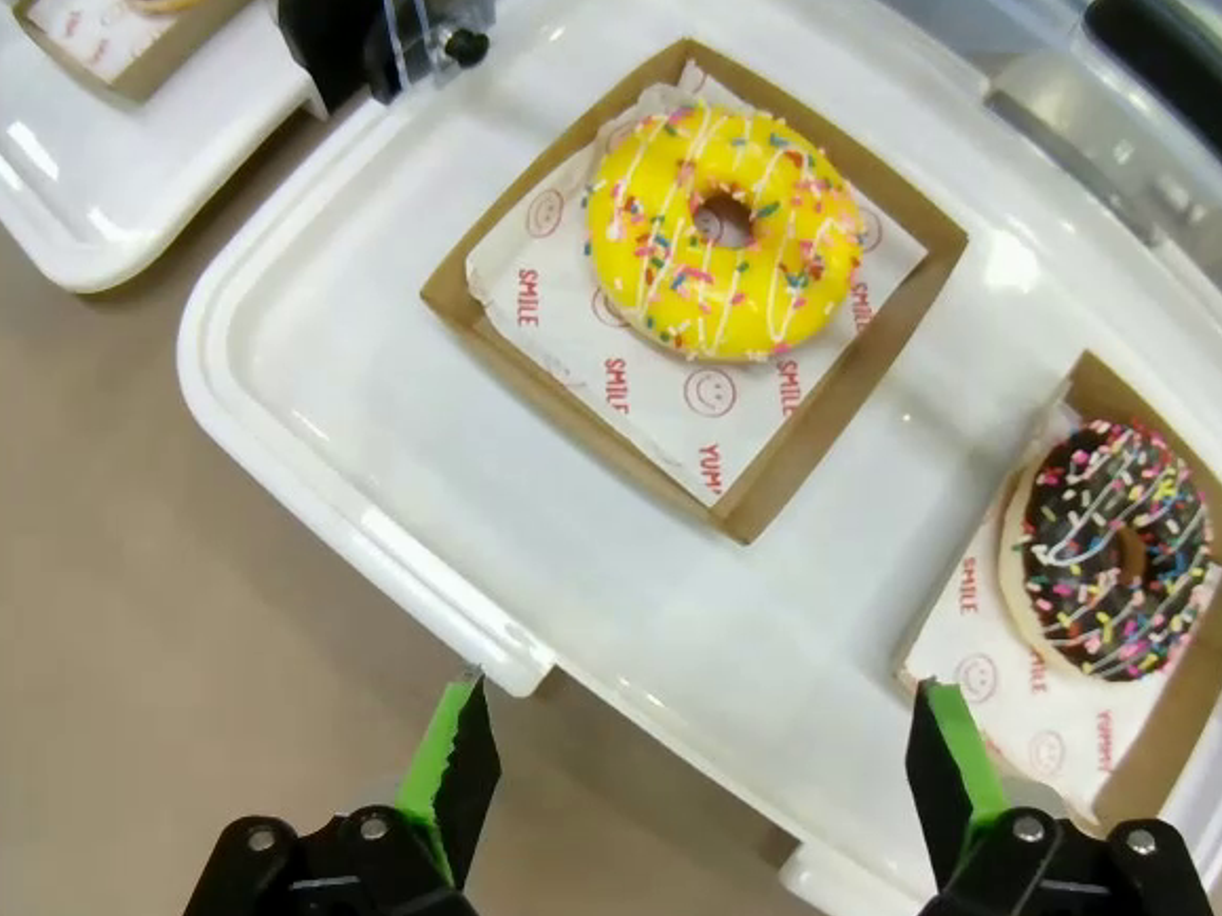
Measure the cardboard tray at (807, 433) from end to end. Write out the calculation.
Real span ≈ 13.5 cm
Edges: (538, 157), (863, 400)
Apparent span = sqrt((863 - 538)^2 + (400 - 157)^2) = 406 px
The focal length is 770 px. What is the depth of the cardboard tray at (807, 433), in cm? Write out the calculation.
Distance from the camera = focal length * real span / apparent span = 770 * 13.5 / 406 = 25.6 cm
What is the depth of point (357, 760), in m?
0.237
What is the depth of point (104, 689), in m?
0.227
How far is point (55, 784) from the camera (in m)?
0.217
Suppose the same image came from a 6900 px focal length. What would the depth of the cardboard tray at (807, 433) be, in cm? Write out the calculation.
Distance from the camera = focal length * real span / apparent span = 6900 * 13.5 / 406 = 229.4 cm
